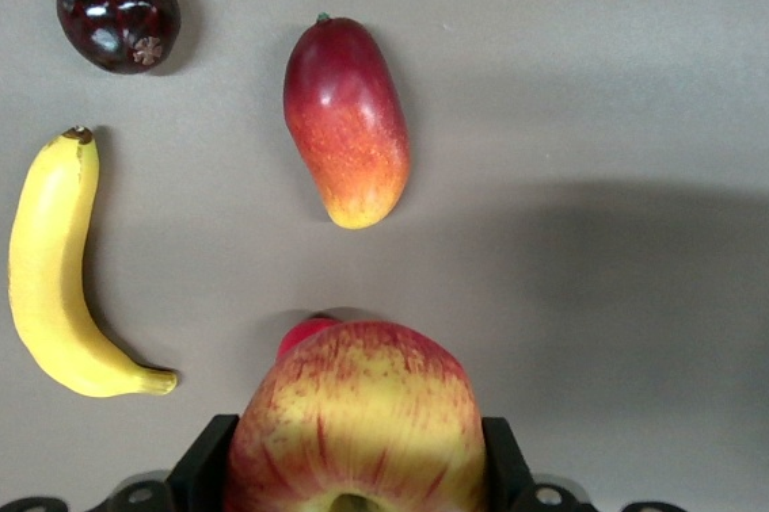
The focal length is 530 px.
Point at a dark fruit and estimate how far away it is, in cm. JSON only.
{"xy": [118, 11], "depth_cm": 27.1}
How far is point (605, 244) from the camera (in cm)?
38.1
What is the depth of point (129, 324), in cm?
38.1
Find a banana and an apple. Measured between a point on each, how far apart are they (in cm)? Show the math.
Banana: pixel (54, 324), depth ≈ 34.0 cm
Apple: pixel (356, 469), depth ≈ 12.2 cm
Difference in the image plane ≈ 21.1 cm
Depth difference = 34.0 - 12.2 = 21.8 cm
Distance = sqrt(difference in the image plane^2 + depth difference^2) = sqrt(21.1^2 + 21.8^2) = 30.3 cm
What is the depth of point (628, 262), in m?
0.39
